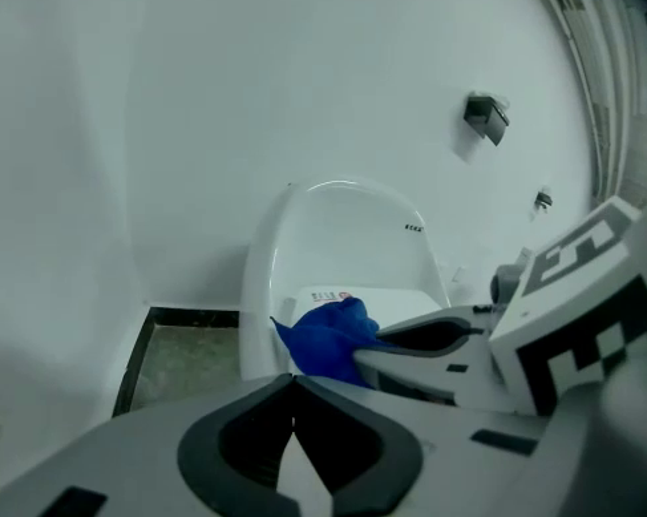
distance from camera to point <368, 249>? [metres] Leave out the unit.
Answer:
0.386
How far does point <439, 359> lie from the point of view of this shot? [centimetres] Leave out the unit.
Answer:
10.9
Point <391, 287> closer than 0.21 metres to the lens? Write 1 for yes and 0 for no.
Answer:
0
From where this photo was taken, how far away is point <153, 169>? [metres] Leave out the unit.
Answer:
0.396
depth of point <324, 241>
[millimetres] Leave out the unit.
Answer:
332
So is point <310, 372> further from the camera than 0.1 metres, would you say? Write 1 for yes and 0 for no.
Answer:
1
